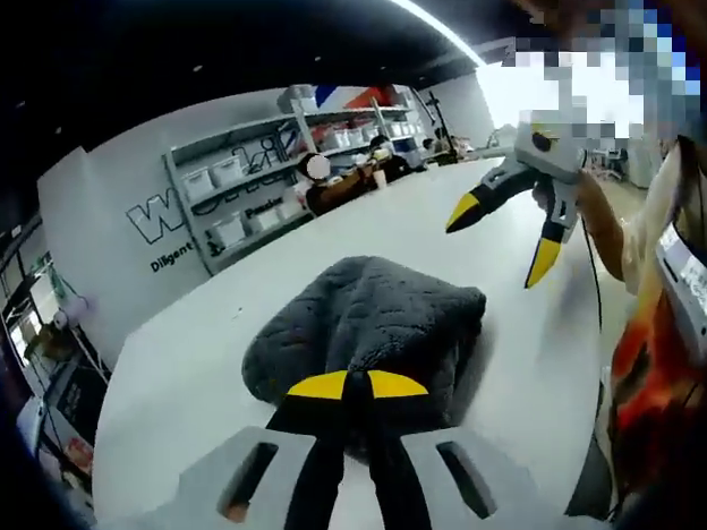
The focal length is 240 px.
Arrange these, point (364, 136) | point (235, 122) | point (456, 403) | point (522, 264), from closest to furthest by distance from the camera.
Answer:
point (456, 403) < point (522, 264) < point (235, 122) < point (364, 136)

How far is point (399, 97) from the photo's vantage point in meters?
4.289

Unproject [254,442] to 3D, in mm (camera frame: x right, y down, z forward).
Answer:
(-31, 56, 56)

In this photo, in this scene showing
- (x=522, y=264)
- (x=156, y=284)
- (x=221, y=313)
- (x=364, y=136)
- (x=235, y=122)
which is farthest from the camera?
(x=364, y=136)

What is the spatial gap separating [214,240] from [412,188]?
217.0 centimetres

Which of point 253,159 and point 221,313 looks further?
point 253,159

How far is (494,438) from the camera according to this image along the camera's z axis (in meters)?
0.114

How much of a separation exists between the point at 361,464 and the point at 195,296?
0.887 meters

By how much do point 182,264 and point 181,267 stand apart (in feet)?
0.129

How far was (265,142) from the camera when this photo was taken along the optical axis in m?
2.732

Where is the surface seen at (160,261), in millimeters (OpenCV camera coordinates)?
(-2050, -45, 1942)

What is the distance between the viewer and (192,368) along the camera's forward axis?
1.064 ft

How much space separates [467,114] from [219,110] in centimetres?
538.6

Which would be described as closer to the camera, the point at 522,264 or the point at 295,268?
the point at 522,264

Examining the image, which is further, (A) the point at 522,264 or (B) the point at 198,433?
(A) the point at 522,264

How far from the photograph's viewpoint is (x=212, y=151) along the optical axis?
7.231ft

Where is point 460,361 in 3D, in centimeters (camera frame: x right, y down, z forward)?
(9.9, 9.0, 19.4)

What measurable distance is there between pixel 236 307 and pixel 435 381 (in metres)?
0.502

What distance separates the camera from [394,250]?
49.3 centimetres

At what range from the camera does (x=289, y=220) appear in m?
2.330

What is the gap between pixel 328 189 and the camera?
168.3 cm

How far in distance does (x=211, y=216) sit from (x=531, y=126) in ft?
9.347

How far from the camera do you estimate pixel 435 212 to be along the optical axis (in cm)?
64.3
